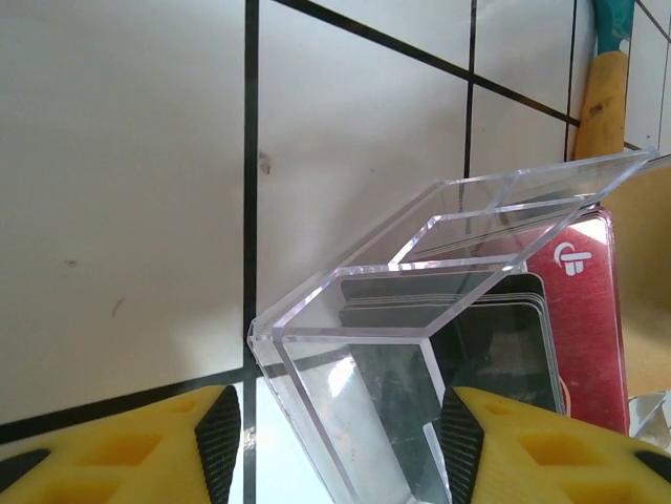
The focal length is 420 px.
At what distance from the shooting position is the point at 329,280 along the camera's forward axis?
12.2 cm

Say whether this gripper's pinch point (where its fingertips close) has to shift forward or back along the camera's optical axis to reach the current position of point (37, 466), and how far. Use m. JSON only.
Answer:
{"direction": "back", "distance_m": 0.034}

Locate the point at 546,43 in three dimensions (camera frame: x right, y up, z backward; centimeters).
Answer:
(10.8, 10.7, -20.8)

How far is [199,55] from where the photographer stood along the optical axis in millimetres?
96

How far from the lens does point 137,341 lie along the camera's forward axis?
92 mm

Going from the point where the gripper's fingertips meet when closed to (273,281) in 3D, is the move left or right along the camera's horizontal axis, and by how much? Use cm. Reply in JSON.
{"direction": "left", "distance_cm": 1.8}

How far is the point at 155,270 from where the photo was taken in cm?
9.4

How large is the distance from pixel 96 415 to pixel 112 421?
1.9 centimetres

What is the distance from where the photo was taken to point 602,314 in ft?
0.41

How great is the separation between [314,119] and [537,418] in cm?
9.2

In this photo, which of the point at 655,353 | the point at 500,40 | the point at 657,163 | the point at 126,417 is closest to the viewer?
the point at 126,417

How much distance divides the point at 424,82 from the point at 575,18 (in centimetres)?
14.5

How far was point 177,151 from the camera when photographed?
0.310 ft

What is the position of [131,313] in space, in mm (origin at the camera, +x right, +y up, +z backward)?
(-45, -13, -91)

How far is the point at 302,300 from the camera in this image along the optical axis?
11.7 centimetres

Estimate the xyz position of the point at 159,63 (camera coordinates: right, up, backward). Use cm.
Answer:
(-3.8, 4.2, -9.0)

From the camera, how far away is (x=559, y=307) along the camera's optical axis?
0.13 m

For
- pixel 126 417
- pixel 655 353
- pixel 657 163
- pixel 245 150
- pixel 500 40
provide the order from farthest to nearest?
pixel 500 40 → pixel 655 353 → pixel 657 163 → pixel 245 150 → pixel 126 417

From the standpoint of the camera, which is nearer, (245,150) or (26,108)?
(26,108)

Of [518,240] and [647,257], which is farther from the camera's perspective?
[647,257]

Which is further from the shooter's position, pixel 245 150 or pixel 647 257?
pixel 647 257

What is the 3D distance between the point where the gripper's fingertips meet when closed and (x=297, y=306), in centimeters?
3.2

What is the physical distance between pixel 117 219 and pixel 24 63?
0.03 metres

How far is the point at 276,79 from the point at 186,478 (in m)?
0.09

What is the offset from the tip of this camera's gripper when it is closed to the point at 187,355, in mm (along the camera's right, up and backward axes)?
(-37, 10, -6)

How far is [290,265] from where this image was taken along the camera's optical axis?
0.12 m

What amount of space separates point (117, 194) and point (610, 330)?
0.14 meters
